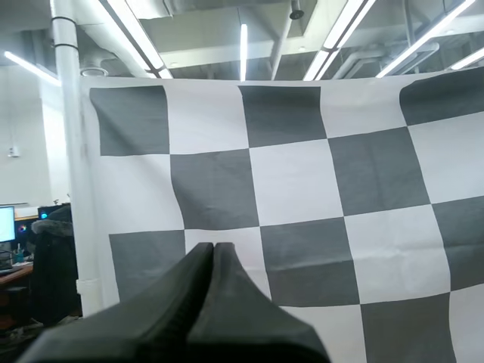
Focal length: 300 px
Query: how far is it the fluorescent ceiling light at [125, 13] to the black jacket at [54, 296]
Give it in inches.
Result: about 96.4 inches
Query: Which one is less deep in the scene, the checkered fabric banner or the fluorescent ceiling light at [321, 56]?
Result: the checkered fabric banner
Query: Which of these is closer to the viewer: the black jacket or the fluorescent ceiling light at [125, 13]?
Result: the fluorescent ceiling light
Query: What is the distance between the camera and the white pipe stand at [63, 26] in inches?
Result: about 22.9 inches
